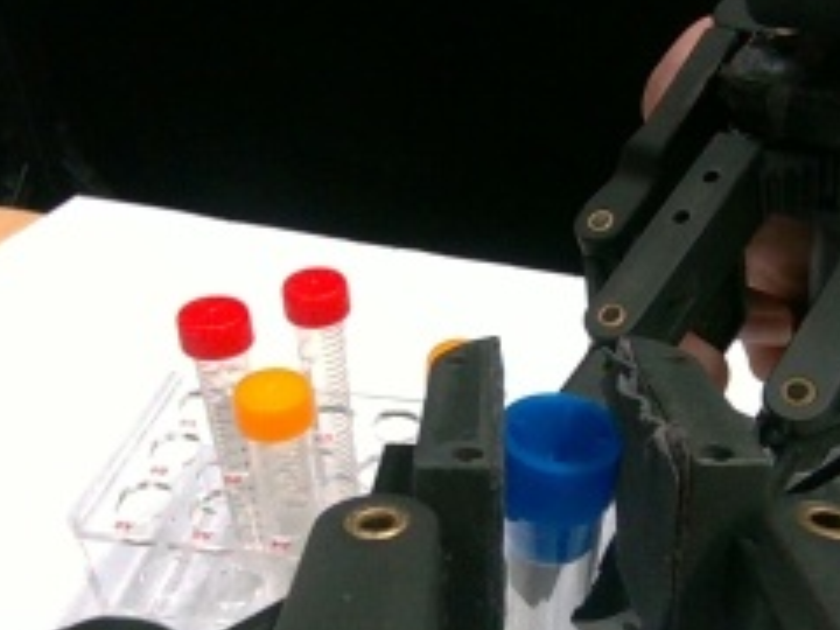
If the rule is 'grab the orange cap @ (271, 390) unless it is closer to the camera than the blue cap @ (561, 425)', should the orange cap @ (271, 390) be grabbed? yes
If the robot turns its camera a little to the right, does the orange cap @ (271, 390) move toward the middle of the view? no
In a list sorted by decreasing x-coordinate, would an object exactly at the image centre come before or after the orange cap @ (271, 390)? before
If the gripper always grabs whichever remaining object is closest to the camera, would it grab the orange cap @ (271, 390) earlier than the blue cap @ (561, 425)? no
